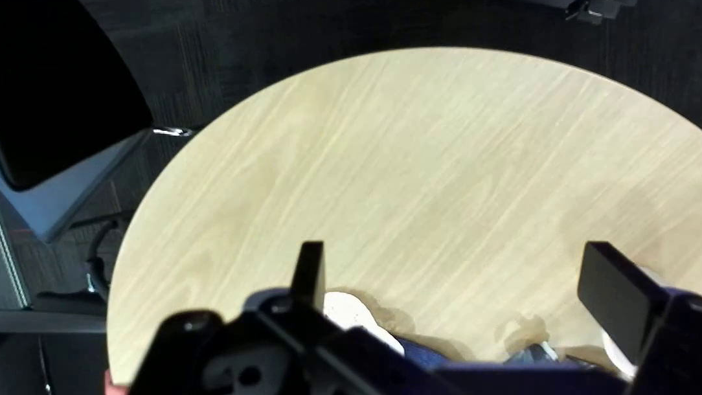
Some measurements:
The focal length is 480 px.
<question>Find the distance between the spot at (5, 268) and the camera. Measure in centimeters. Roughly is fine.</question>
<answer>~168 cm</answer>
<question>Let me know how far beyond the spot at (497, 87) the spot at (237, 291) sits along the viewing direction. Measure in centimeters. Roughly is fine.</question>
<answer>~13 cm</answer>
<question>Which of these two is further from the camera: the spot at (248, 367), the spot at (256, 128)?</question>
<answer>the spot at (256, 128)</answer>
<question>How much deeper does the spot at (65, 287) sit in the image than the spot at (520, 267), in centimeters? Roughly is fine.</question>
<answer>~112 cm</answer>
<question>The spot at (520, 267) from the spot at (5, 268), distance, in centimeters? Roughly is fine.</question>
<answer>~181 cm</answer>
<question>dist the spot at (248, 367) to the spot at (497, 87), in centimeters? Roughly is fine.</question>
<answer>~44 cm</answer>
